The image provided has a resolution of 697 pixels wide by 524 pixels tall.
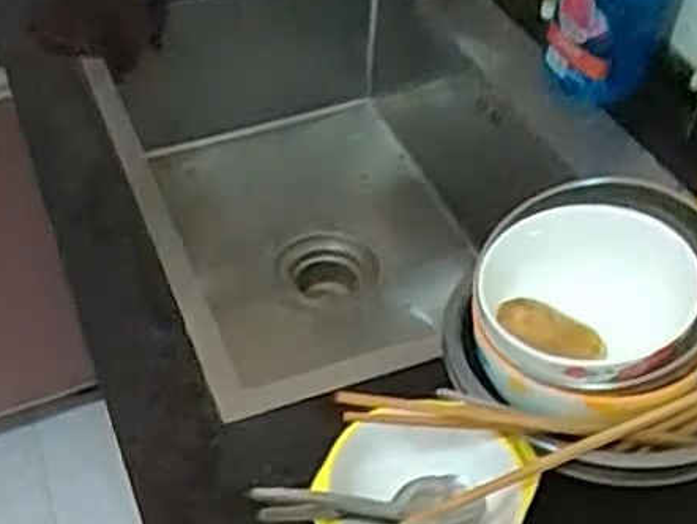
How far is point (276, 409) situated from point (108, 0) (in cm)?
48.6

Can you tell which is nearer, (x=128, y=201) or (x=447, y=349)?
(x=447, y=349)

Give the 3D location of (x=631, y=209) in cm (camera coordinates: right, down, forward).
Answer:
(18.4, -3.4, 66.4)

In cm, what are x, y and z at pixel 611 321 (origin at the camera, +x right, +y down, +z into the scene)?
(17.8, 4.1, 68.6)

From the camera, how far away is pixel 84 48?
96.9 centimetres

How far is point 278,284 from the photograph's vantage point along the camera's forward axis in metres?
1.088

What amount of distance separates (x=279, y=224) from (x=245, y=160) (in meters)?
0.117

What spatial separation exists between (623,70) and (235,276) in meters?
0.452

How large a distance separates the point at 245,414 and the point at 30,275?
0.689 m

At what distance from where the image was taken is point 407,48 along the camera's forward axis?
1.162m

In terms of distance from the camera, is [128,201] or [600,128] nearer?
[128,201]

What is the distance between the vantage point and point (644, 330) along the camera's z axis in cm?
68.6

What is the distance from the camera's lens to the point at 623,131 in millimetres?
978

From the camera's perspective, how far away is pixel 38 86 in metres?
1.048

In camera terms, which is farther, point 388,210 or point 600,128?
point 388,210

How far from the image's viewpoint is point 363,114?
1.247 meters

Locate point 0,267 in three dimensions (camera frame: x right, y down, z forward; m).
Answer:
(-0.470, 0.006, 1.263)

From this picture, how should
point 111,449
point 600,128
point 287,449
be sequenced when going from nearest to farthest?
1. point 287,449
2. point 600,128
3. point 111,449

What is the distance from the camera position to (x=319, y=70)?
3.980 feet

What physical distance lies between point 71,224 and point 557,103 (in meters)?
0.478

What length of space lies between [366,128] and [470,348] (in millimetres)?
585

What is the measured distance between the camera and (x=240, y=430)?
66.9 centimetres

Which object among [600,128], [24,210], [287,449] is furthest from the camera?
[24,210]
